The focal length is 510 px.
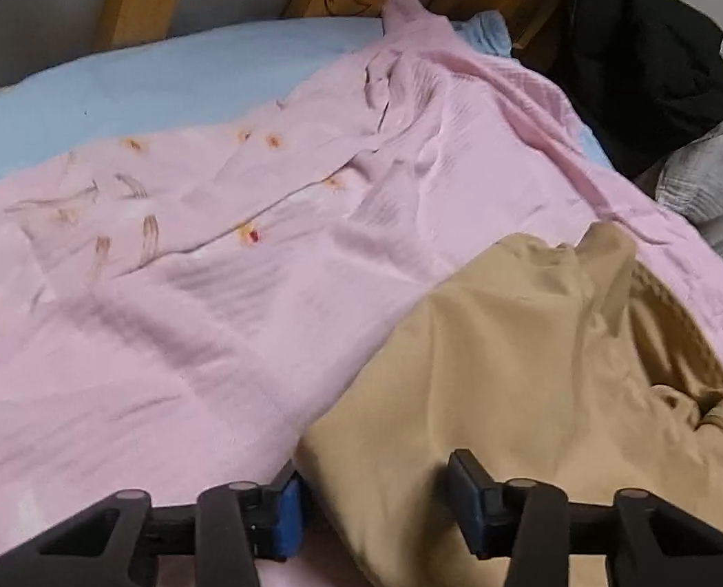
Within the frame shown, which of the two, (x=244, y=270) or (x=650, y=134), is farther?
(x=650, y=134)

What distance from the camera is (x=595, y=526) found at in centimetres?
8.9

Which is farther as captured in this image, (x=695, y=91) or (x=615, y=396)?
(x=695, y=91)

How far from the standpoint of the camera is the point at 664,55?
679 mm

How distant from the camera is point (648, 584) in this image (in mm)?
55

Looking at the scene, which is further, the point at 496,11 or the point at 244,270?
the point at 496,11

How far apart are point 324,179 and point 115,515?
20.1 cm

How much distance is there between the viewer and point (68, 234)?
161 mm

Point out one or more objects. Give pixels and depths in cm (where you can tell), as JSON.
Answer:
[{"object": "pink sheet", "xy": [170, 359], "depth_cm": 15.5}, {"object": "tan garment", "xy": [515, 413]}]

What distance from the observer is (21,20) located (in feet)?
0.687

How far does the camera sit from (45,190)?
17.4 centimetres

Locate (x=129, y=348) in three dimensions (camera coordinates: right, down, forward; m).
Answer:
(-0.073, 0.016, 0.149)

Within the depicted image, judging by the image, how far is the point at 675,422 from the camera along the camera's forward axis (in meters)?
0.237

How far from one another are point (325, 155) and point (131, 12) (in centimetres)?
15.5

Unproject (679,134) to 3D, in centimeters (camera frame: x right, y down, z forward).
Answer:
(54.2, -28.9, 73.5)

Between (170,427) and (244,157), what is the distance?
14.5cm

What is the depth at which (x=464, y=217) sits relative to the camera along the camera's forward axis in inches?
11.34

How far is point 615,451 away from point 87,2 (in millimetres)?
377
